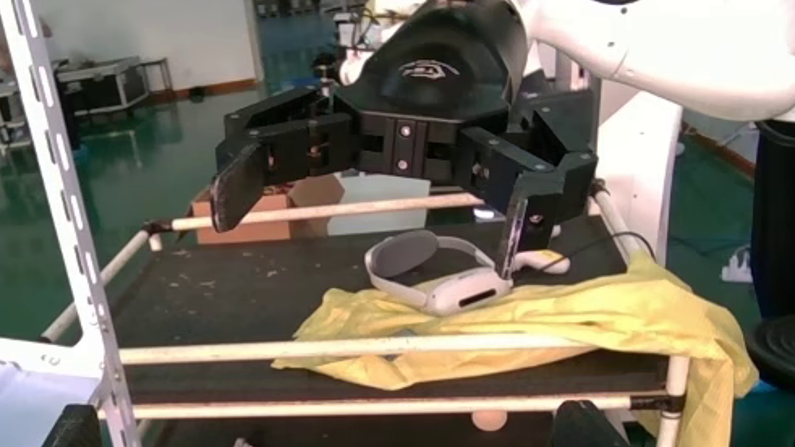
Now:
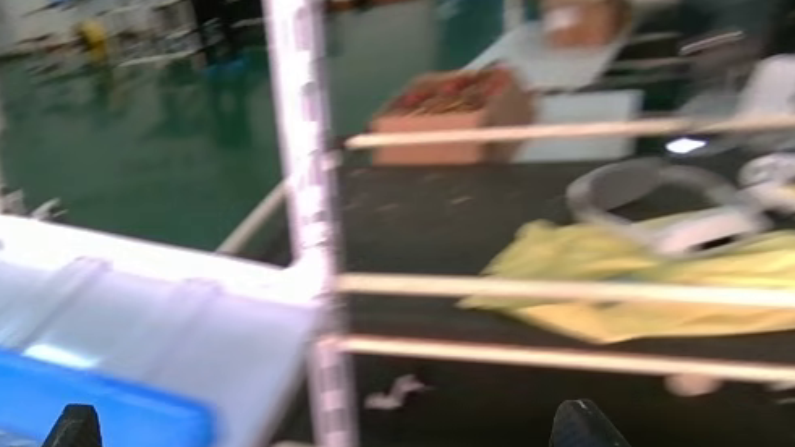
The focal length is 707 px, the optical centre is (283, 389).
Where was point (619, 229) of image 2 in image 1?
[401, 291]
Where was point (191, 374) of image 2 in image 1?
out of view
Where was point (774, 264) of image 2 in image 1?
[513, 313]
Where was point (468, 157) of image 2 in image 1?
[282, 235]
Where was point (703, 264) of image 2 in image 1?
[462, 317]
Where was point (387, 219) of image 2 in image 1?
[208, 294]
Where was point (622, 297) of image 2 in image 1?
[401, 349]
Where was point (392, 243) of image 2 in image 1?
[212, 316]
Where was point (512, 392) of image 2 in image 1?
[338, 443]
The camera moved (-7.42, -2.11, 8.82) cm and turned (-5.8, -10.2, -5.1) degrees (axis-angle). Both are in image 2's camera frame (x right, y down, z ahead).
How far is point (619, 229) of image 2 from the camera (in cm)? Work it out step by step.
In image 1: (401, 291)
Lens distortion: small
Corrected for the turn = (401, 291) rotated by (5.8, 10.2, 5.1) degrees = (552, 228)
Shift in x = 552 - 619 = -67 px
Pixels from centre = 552 - 283 = 269 px
Depth = (focal length * move right - pixels from centre * move ahead) / shift = (707 * (-7.42) - 269 * 8.82) / (-67) = (-5245.94 - 2372.58) / (-67) = -7618.52 / (-67) = 113.7 cm
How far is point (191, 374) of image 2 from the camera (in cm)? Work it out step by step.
In image 1: out of view, so can't triangulate
Estimated depth ≈ 53.8 cm
